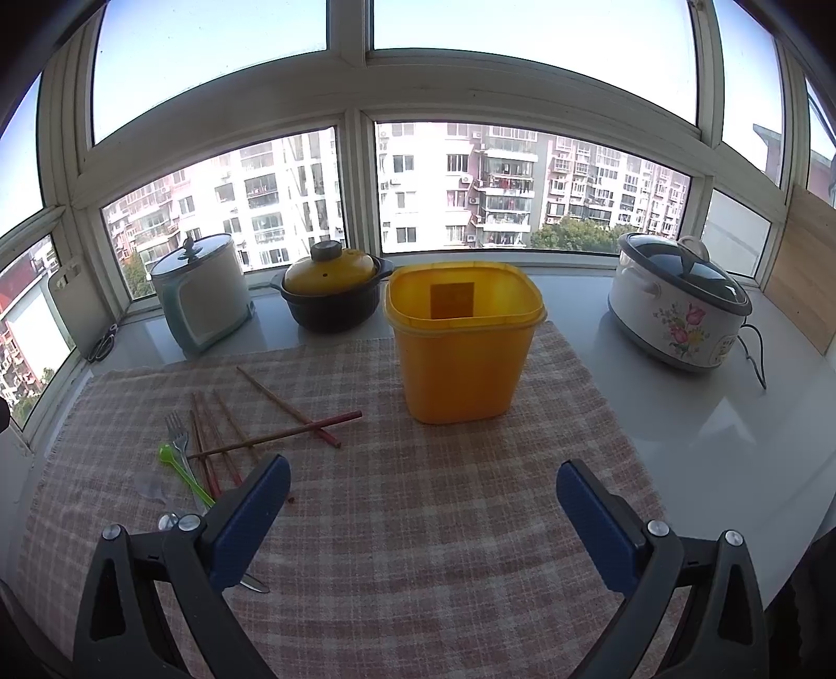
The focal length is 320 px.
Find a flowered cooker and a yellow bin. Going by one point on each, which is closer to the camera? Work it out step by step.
Flowered cooker: pixel (674, 303), depth ≈ 34.1 cm
Yellow bin: pixel (463, 322), depth ≈ 24.7 cm
Depths: 24.7 < 34.1
Answer: yellow bin
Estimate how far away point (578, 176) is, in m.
0.560
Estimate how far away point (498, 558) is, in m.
0.232
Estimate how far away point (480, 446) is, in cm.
32.3
